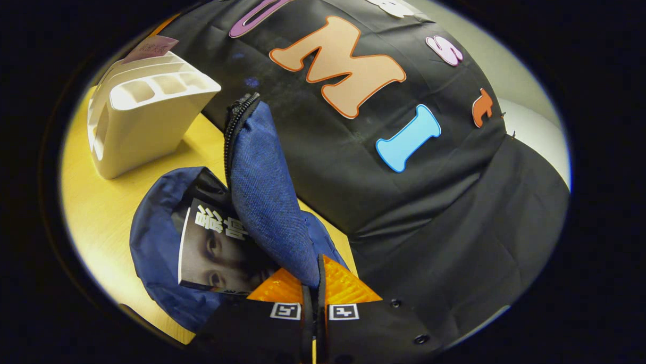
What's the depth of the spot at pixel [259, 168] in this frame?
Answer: The camera is 7.9 cm from the spot at pixel [259, 168].
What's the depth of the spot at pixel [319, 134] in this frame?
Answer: The camera is 53.1 cm from the spot at pixel [319, 134].
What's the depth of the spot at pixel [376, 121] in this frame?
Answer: The camera is 51.7 cm from the spot at pixel [376, 121].
